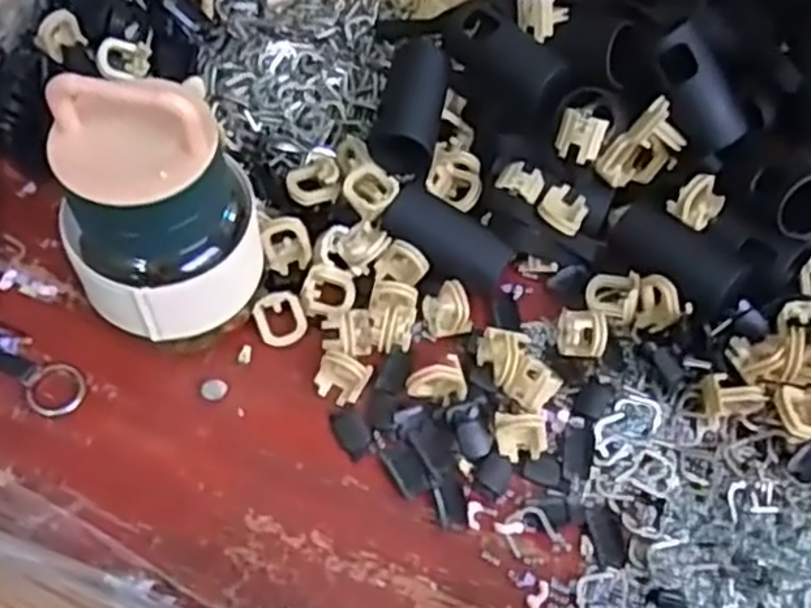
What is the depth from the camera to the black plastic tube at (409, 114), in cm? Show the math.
Edge pixels: (431, 39), (389, 173)
True size parallel to the image plane ≈ 6.9 cm
Size in the image = sqrt((431 - 389)^2 + (173 - 39)^2) = 140 px
Focal length ≈ 820 px
Distance from the camera = focal length * true size / size in the image = 820 * 6.9 / 140 = 40.4 cm
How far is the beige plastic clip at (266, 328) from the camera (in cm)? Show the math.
Edge pixels: (269, 293), (290, 346)
True size parallel to the image plane ≈ 2.6 cm
Size in the image = sqrt((290 - 269)^2 + (346 - 293)^2) = 57 px
Distance from the camera = focal length * true size / size in the image = 820 * 2.6 / 57 = 37.4 cm
